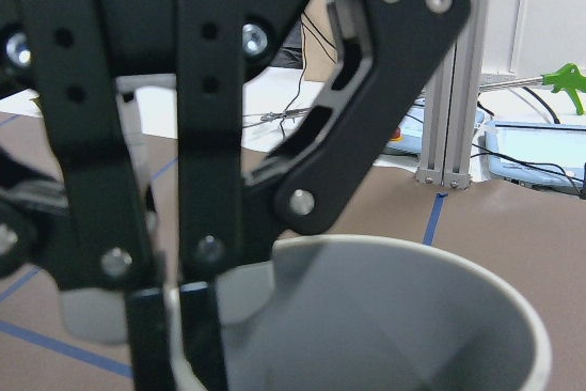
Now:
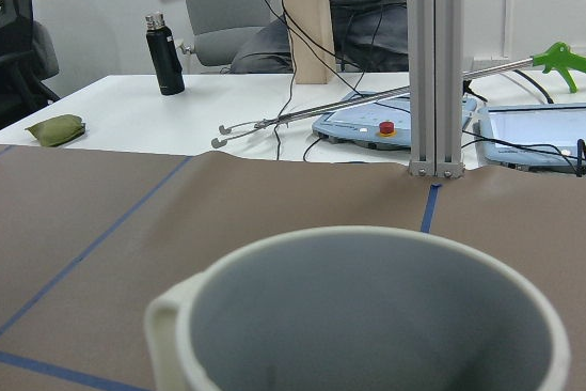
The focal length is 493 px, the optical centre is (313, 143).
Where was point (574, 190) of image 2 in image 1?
[578, 213]
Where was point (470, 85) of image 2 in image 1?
[479, 99]
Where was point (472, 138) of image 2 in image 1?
[477, 150]
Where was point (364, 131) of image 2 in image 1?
hidden
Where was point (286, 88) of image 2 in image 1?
[295, 83]
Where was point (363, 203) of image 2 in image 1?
[368, 206]
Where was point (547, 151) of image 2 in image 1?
[551, 170]
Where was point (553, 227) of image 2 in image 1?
[555, 246]
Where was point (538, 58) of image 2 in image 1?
[548, 77]
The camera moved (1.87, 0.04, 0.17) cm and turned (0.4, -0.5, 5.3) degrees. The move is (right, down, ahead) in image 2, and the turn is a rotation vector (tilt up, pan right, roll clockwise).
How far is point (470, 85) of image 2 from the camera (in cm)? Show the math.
Match in image 1: (479, 99)
Lens distortion: small
Corrected for the turn = (479, 99) rotated by (-0.4, 0.5, -5.3) degrees = (479, 87)
Parallax in x = 479 - 470 = 9 px, too small to triangulate
Depth ≈ 119.6 cm
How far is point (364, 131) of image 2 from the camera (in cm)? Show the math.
Match in image 1: hidden, so can't triangulate
Depth ≈ 97.2 cm
